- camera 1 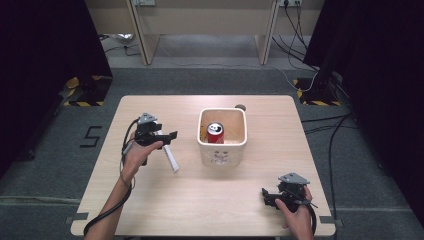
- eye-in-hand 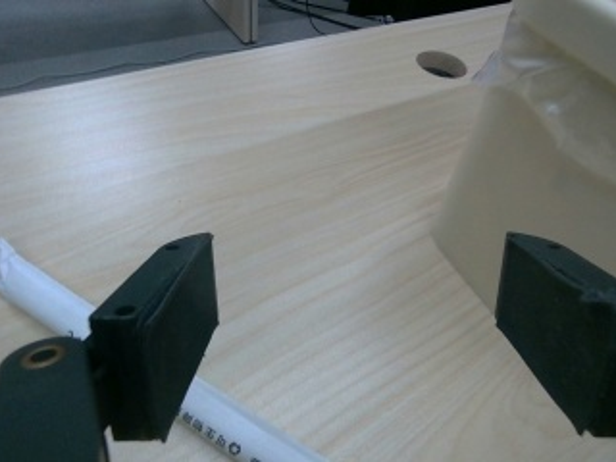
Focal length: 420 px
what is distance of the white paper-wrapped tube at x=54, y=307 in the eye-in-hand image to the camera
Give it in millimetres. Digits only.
198

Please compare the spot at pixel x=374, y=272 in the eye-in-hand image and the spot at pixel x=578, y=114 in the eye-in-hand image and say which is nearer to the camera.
spot at pixel x=578, y=114 in the eye-in-hand image

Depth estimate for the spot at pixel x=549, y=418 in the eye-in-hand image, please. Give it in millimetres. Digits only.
189

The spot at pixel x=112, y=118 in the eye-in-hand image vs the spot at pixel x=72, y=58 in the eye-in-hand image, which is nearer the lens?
spot at pixel x=112, y=118 in the eye-in-hand image

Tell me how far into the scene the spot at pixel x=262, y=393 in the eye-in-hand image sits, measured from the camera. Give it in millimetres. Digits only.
186

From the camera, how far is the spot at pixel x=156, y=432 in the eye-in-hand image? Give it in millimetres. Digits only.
70

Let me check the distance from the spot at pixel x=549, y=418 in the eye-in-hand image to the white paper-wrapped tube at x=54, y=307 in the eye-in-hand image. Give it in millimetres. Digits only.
236

